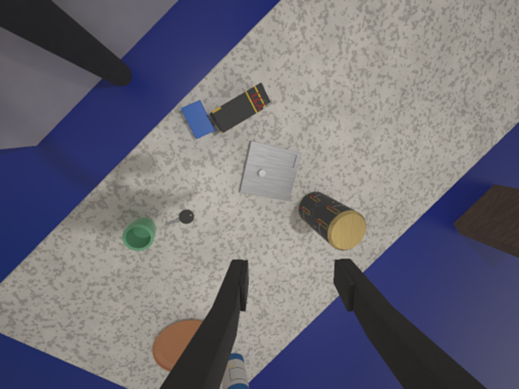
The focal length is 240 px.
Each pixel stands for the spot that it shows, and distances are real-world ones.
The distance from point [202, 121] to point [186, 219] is 170 millimeters.
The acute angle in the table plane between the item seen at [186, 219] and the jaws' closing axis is 32°.
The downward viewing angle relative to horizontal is 70°.
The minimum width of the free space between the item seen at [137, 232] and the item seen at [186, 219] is 14 millimeters.
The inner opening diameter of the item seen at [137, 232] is 36 millimeters.
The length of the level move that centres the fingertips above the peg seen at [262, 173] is 68 millimeters.
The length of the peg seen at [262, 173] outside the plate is 9 millimeters.
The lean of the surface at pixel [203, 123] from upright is 90°.
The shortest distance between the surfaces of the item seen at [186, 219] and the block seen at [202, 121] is 123 millimeters.
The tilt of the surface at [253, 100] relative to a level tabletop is 0°.
